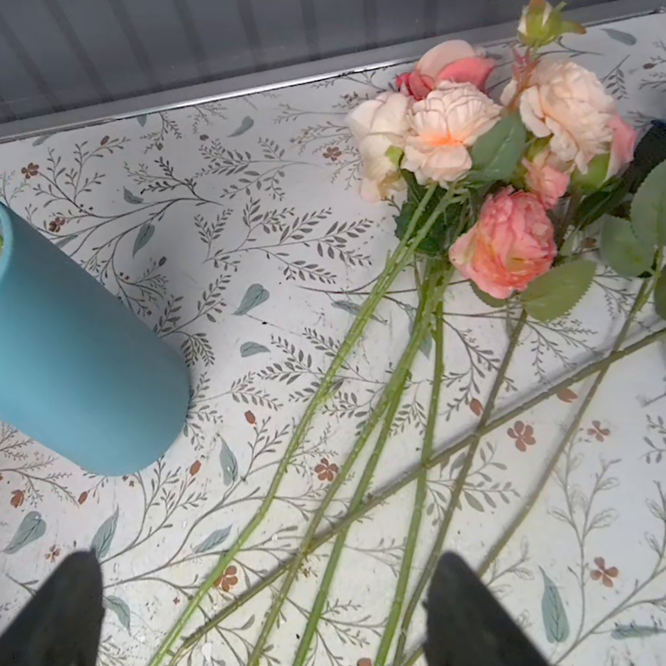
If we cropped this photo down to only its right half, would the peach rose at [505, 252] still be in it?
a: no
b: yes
b
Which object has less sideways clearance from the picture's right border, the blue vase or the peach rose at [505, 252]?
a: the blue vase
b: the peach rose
b
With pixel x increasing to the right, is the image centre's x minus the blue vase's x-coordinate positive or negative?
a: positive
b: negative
a
